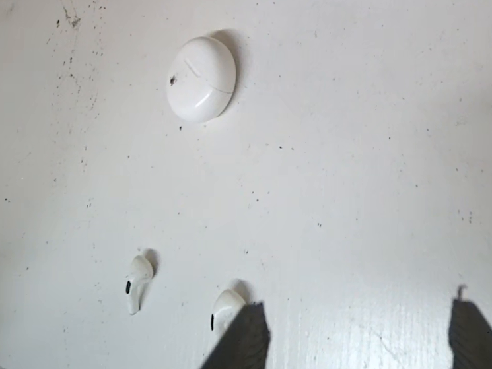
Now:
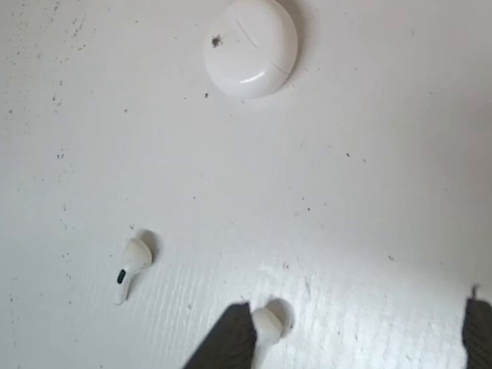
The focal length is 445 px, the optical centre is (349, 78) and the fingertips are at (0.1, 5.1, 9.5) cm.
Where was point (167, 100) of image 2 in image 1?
[154, 139]
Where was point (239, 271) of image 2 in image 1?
[214, 265]
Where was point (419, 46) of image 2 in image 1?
[321, 44]
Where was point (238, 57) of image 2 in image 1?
[189, 88]
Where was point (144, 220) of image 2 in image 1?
[146, 241]
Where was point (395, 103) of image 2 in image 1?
[310, 96]
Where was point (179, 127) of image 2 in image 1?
[163, 159]
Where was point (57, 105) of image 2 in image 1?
[84, 166]
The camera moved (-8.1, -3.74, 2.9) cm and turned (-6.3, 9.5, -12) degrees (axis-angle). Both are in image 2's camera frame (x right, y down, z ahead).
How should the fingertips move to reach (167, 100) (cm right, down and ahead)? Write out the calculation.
Same point in image 1: (154, 139)
Lens distortion: small
With the camera's turn undone = (154, 139) rotated by (6.3, -9.5, 12) degrees = (55, 40)
Shift in x = 55 - 167 = -112 px
Pixels from centre = 55 - 349 = -294 px
Depth = (focal length * move right - pixels from centre * move ahead) / shift = (445 * (-8.1) - (-294) * 2.9) / (-112) = (-3604.5 - (-852.6)) / (-112) = -2751.9 / (-112) = 24.6 cm
Right of the camera = (x - centre x) * depth / focal length = (167 - 349) * 24.6 / 445 = -10.1 cm
Down from the camera = (y - centre y) * depth / focal length = (100 - 78) * 24.6 / 445 = 1.2 cm
Offset = (right, down, depth) - fingertips = (-10.1, 1.2, 24.6) - (0.1, 5.1, 9.5) = (-10.2, -3.9, 15.1) cm
Between the fingers? no
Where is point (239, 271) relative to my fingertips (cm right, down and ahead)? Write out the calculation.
Same point in image 1: (214, 265)
Lens distortion: small
With the camera's turn undone = (214, 265) rotated by (6.3, -9.5, 12) degrees = (102, 181)
Shift in x = 102 - 239 = -137 px
Pixels from centre = 102 - 349 = -247 px
Depth = (focal length * move right - pixels from centre * move ahead) / shift = (445 * (-8.1) - (-247) * 2.9) / (-137) = (-3604.5 - (-716.3)) / (-137) = -2888.2 / (-137) = 21.1 cm
Right of the camera ~ -5.2 cm
Down from the camera ~ 8.5 cm
Offset = (right, down, depth) - fingertips = (-5.2, 8.5, 21.1) - (0.1, 5.1, 9.5) = (-5.3, 3.4, 11.6) cm
Between the fingers? no
